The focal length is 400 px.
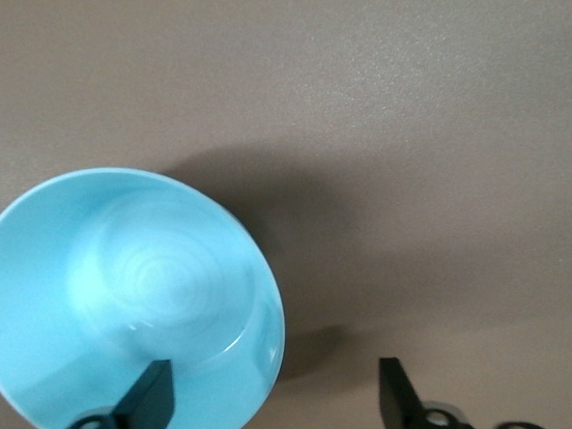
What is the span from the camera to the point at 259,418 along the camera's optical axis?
205 millimetres

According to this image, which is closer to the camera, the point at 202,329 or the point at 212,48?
the point at 212,48

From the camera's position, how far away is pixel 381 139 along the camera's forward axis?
0.175m

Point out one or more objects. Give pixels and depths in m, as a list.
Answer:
- blue bowl (125, 309): 0.202 m

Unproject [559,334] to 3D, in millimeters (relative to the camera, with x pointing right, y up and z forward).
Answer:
(133, -58, 185)

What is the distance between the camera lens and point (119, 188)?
176mm

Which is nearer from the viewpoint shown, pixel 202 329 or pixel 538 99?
pixel 538 99

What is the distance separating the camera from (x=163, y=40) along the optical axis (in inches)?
6.86

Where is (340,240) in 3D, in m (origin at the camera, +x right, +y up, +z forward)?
(0.025, -0.012, 0.185)

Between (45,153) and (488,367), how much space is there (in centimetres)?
23.4

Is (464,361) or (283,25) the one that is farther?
(464,361)

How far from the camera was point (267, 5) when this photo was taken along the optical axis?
0.169 metres

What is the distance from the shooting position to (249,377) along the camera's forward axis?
17.6cm

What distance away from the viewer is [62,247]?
18.8 centimetres

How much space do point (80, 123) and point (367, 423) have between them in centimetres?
20.0

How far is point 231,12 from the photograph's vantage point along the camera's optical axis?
17.0 cm

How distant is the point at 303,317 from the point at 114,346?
0.098m

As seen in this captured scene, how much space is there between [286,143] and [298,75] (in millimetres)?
29
